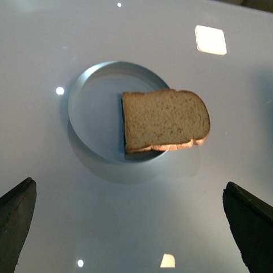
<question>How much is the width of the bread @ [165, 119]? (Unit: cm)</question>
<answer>14.2 cm</answer>
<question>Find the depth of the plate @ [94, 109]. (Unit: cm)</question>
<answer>40.0 cm</answer>
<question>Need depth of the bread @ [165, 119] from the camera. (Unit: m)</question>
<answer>0.379 m</answer>
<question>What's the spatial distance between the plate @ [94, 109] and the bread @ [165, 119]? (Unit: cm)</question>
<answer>12.3 cm</answer>
